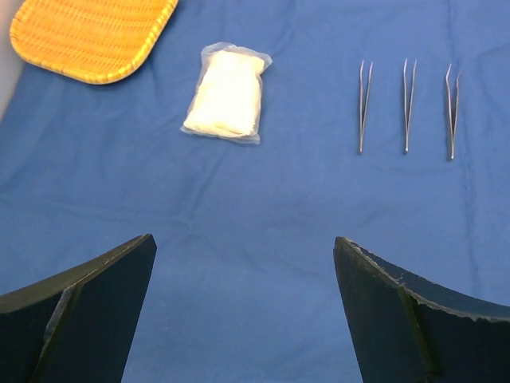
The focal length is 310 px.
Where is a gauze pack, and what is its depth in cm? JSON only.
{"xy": [224, 111], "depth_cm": 35.0}
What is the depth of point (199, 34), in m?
0.410
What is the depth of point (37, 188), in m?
0.365
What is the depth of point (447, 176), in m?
0.337
